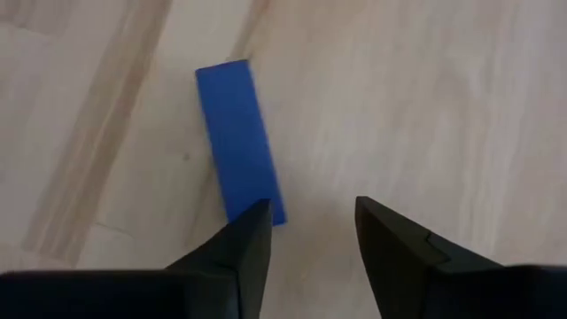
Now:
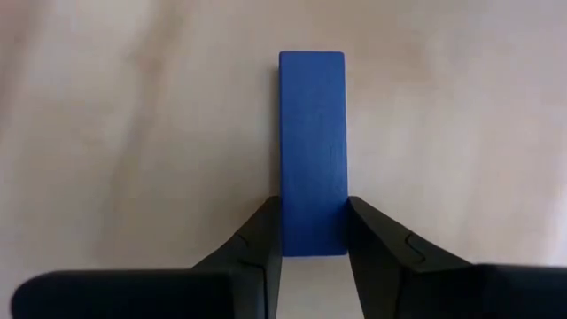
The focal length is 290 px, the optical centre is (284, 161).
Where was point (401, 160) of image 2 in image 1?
[434, 187]
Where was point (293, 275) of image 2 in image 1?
[340, 284]
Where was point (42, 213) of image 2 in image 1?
[149, 225]
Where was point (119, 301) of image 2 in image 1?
on the gripper
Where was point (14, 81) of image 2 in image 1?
[135, 128]
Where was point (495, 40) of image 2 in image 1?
[517, 82]
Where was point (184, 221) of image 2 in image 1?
hidden
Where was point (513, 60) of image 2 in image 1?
[536, 99]
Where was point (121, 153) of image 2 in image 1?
[206, 180]
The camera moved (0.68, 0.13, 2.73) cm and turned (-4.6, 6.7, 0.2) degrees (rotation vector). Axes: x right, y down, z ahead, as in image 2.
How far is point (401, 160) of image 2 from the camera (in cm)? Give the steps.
Same point in image 1: (434, 187)
Lens distortion: small
Corrected for the turn = (434, 187) rotated by (4.6, -6.7, -0.2) degrees = (393, 162)
Disparity in x = 393 - 401 = -8 px, too small to triangulate
Estimated depth ≈ 12.1 cm
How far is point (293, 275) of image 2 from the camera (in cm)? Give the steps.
Same point in image 1: (340, 284)
Lens distortion: small
Corrected for the turn = (340, 284) rotated by (4.6, -6.7, -0.2) degrees = (305, 256)
Disparity in y = 256 - 275 = -19 px
Pixels from centre = 256 - 161 = 95 px
Depth = (focal length × move down - pixels from centre × move ahead) / disparity = (290 × 0.13 - 95 × 2.73) / (-19) = (37.7 - 259.35) / (-19) = -221.65 / (-19) = 11.7 cm
